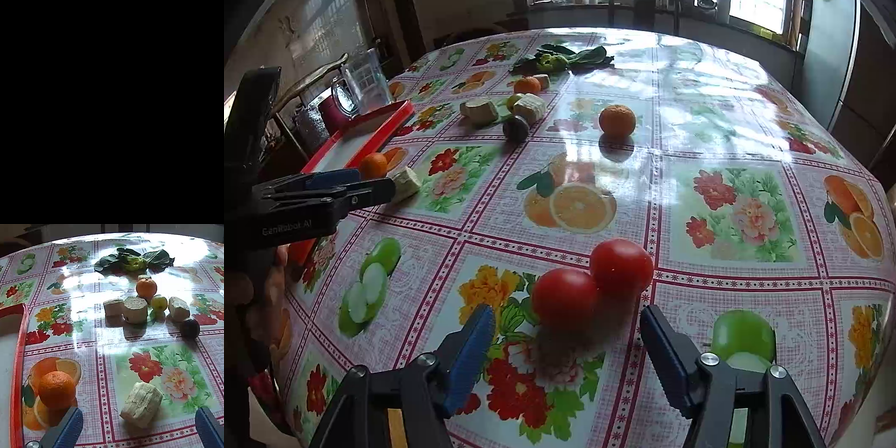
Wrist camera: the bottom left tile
How wide does the pale chunk at [141, 409] measure? Round it.
around 1 inch
